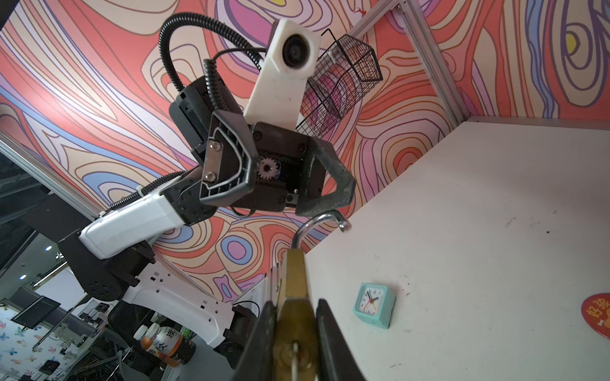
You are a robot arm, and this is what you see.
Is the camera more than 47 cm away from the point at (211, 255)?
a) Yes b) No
a
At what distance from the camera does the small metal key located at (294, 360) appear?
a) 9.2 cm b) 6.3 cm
b
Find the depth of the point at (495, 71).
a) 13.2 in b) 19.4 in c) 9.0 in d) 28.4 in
b
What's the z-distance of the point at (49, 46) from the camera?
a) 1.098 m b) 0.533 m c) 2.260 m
b
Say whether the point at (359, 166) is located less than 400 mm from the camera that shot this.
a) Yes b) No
b
